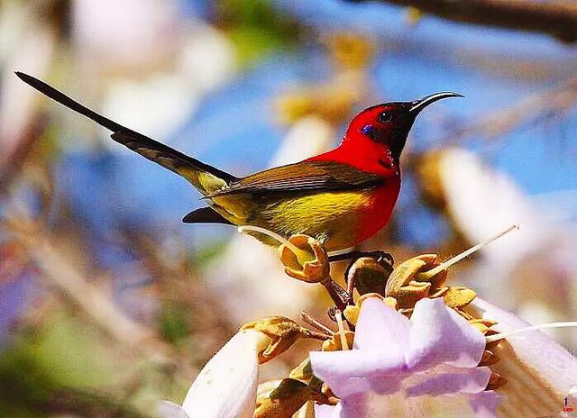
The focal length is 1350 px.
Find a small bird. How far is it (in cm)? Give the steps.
Pixel: (297, 187)
Edge pixels: (16, 72), (398, 187)
Size in pixels = √((398 - 16)² + (187 - 72)²) = 399 px
Physical size ≈ 11.2 cm
Depth = focal length × physical size / size in pixels = 1350 × 11.2 / 399 = 37.9 cm
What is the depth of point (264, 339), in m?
0.325
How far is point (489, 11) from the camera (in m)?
0.475
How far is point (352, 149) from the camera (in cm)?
39.6
